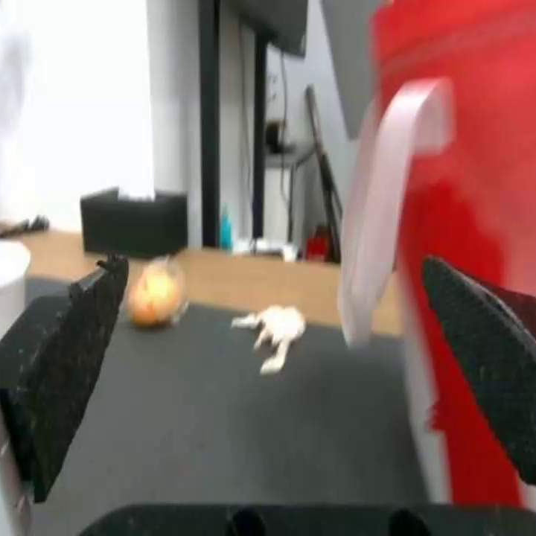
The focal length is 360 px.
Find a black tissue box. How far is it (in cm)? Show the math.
Pixel: (134, 228)
Edge pixels: (82, 223), (187, 223)
Size in pixels = 187 - 82 = 105 px
Real size ≈ 22.6 cm
Depth = focal length · real size / size in pixels = 360 · 22.6 / 105 = 77.5 cm
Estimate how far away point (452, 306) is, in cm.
11.2
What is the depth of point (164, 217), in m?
0.753
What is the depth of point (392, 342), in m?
0.517
